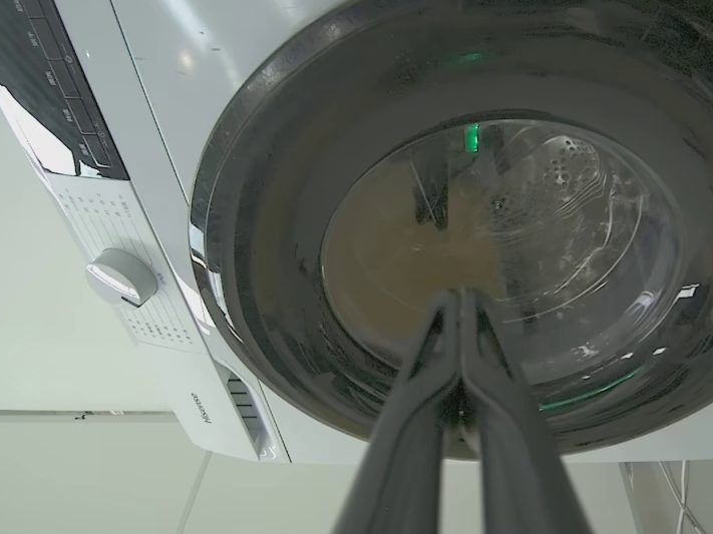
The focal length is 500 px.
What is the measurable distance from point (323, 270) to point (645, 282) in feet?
0.930

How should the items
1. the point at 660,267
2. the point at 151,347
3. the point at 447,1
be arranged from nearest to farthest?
the point at 447,1 < the point at 660,267 < the point at 151,347

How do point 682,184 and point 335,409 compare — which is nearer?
point 682,184

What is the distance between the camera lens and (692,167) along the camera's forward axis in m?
0.299

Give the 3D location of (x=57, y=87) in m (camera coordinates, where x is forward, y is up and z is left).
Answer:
(0.408, 0.132, 0.217)

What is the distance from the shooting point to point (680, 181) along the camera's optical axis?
0.312 meters

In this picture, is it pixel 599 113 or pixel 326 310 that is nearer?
pixel 599 113

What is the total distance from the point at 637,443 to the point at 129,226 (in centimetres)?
56.5

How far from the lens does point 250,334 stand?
0.441 meters

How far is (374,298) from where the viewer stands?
47.0 centimetres

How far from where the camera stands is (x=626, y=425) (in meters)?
0.466

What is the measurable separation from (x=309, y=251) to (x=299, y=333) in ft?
0.282

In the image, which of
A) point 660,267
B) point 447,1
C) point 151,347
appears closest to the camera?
point 447,1

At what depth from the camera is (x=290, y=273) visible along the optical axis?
409 millimetres

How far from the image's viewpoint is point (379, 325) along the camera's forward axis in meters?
0.485

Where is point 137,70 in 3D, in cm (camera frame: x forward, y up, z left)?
(37.6, 13.6, 14.9)

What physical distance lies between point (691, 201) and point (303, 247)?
0.291m

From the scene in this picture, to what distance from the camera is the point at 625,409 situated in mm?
461

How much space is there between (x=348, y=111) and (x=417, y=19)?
6.9cm

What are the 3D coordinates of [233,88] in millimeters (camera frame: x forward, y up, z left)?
(359, 121, 82)

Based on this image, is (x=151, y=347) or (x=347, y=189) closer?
(x=347, y=189)

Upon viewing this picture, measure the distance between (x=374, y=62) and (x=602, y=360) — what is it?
14.32 inches

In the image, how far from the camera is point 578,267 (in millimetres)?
442
